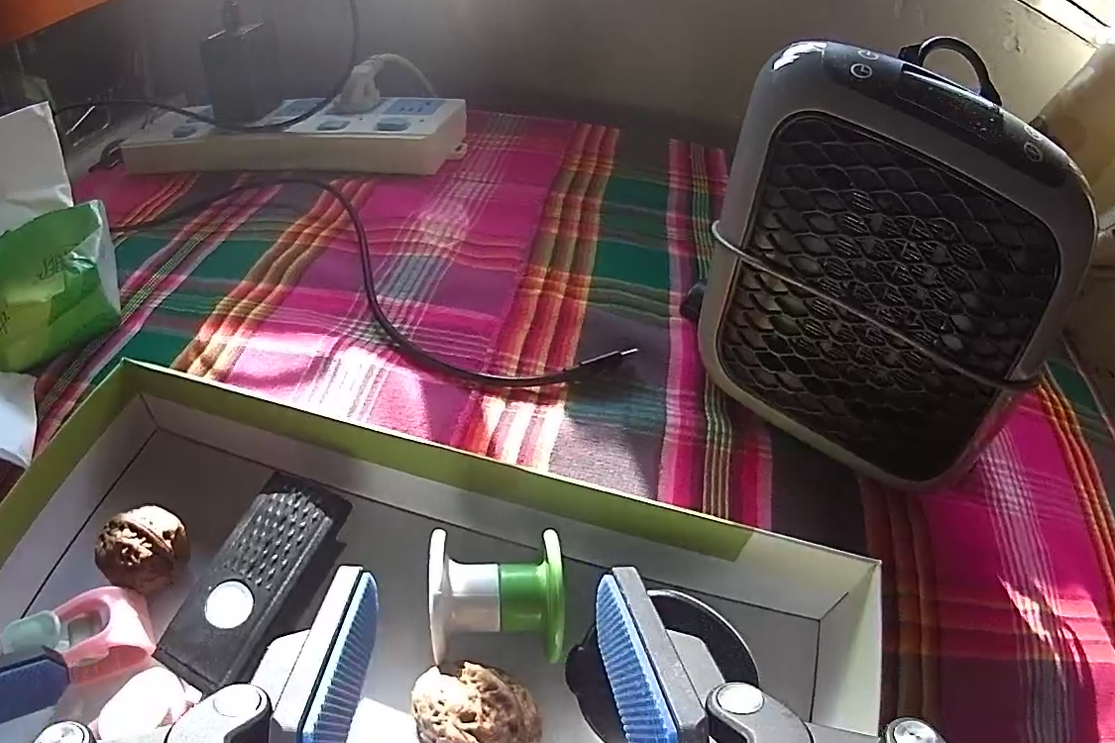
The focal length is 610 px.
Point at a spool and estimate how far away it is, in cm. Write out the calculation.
Position in the image: (494, 594)
Edge pixels: (428, 597), (564, 595)
Span in the image = sqrt((564 - 428)^2 + (597 - 595)^2) = 136 px
Physical span ≈ 3.0 cm
Depth = focal length * physical span / span in the image = 610 * 3.0 / 136 = 13.5 cm
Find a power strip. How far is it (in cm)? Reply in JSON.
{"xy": [411, 134], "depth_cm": 32.1}
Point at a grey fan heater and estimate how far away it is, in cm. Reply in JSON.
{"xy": [901, 241], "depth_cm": 13.0}
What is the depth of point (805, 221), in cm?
14.7
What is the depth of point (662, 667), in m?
0.085
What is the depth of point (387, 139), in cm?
32.2
